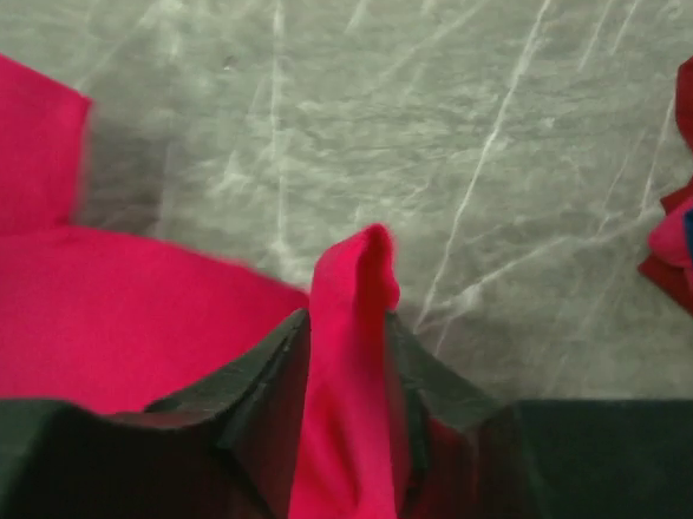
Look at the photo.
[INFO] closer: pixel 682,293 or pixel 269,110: Pixel 682,293.
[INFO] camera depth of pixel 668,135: 32.4 centimetres.
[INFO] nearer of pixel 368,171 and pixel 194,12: Pixel 368,171.
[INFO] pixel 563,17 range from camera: 35.8 centimetres.
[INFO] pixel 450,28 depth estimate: 37.8 centimetres.
